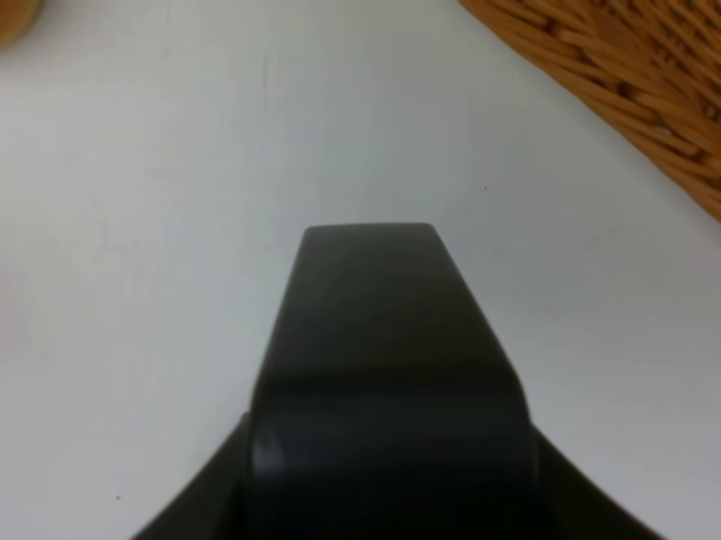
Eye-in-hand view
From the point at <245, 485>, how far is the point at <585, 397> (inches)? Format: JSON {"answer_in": 9}
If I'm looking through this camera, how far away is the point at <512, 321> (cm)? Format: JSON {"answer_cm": 28}
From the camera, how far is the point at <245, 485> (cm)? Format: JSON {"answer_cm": 8}
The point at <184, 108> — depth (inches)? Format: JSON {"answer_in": 10}
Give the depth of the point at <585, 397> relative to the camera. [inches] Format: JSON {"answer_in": 11}
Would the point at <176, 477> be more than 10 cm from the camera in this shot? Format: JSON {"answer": true}
